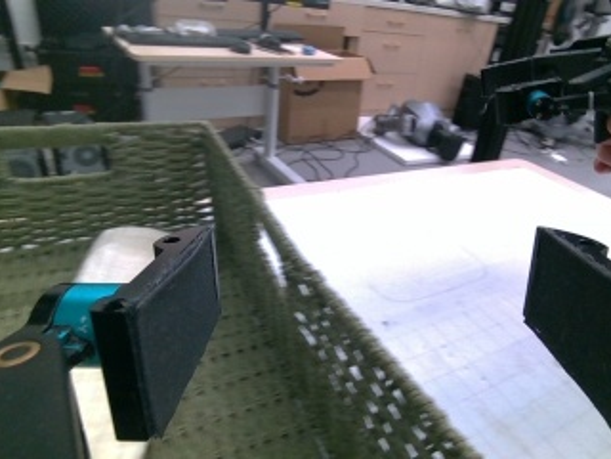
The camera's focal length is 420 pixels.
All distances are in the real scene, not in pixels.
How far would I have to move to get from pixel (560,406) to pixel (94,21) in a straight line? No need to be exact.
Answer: approx 304 centimetres
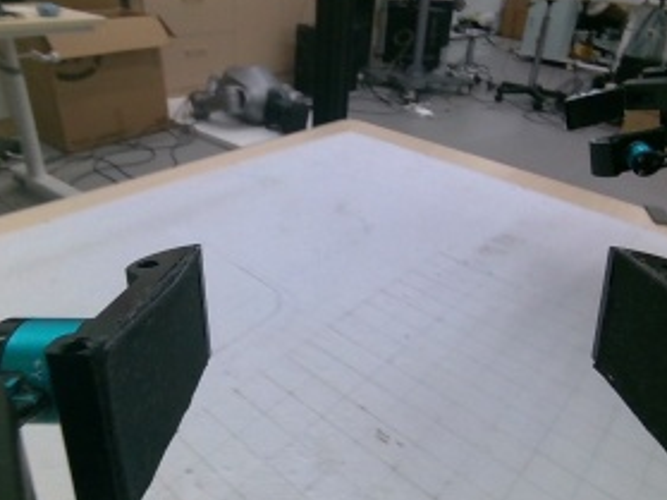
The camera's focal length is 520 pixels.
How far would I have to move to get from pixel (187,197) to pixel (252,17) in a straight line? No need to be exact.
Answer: approx 303 centimetres
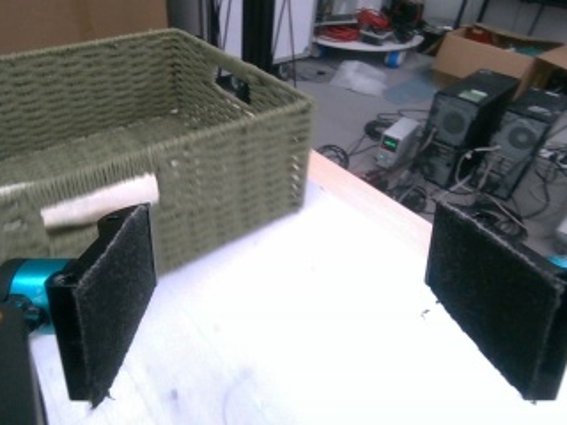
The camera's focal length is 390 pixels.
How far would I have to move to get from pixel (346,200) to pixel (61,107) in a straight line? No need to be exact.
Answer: approx 35 centimetres
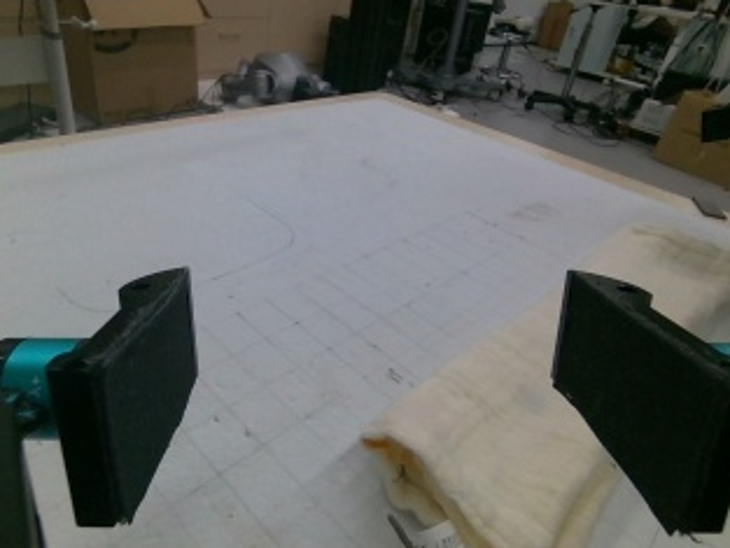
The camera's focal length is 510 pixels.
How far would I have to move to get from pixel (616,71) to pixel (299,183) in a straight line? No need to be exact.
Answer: approx 470 centimetres
